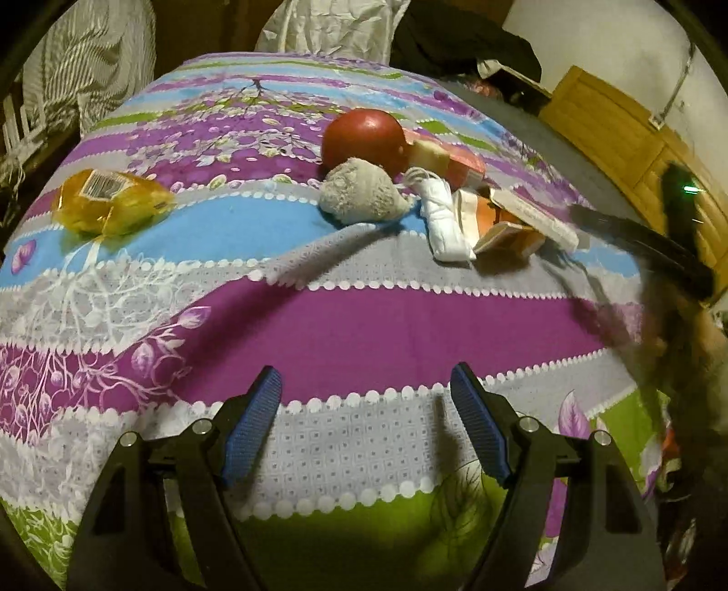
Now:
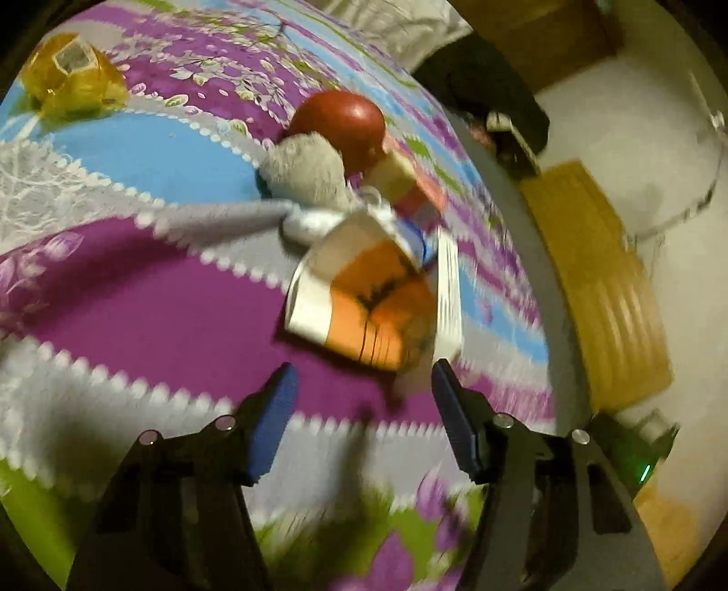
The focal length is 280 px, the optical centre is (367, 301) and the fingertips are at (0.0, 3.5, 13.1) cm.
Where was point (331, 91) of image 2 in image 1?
[338, 116]
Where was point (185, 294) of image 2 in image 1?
[310, 320]
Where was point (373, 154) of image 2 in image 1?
[403, 152]
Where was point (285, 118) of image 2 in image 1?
[313, 156]
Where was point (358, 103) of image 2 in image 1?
[367, 115]
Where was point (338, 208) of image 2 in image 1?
[400, 210]
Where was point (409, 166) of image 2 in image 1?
[437, 147]
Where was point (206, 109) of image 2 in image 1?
[247, 177]
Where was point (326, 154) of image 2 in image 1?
[371, 174]
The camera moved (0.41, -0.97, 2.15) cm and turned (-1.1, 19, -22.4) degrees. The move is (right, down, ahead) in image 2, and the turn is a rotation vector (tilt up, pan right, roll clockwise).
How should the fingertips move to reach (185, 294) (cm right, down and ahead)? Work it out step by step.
In image 1: (310, 320)
Lens distortion: large, but it has little effect on this depth
Corrected for the turn = (310, 320) rotated by (1.1, -19, 22.4) degrees = (202, 271)
Shift in y = 271 - 294 = -23 px
Pixels from centre = 271 - 301 = -30 px
Depth = (focal length * move down - pixels from centre * move ahead) / shift = (280 * (-0.97) - (-30) * 2.15) / (-23) = (-271.6 - (-64.5)) / (-23) = -207.1 / (-23) = 9.0 cm
Right of the camera: about -6.9 cm
Down from the camera: about -0.3 cm
Offset = (right, down, depth) - fingertips = (-6.9, -0.3, 9.0) - (0.0, 3.5, 13.1) = (-6.9, -3.8, -4.1) cm
Is that point where the fingertips would close? no
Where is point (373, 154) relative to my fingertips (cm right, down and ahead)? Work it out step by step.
In image 1: (403, 152)
Lens distortion: too large to triangulate
Depth: about 19.2 cm
Right of the camera: about 0.5 cm
Down from the camera: about -11.2 cm
Offset = (right, down, depth) - fingertips = (0.5, -11.2, 19.2) - (0.0, 3.5, 13.1) = (0.5, -14.7, 6.1) cm
Is that point where the fingertips would close? no
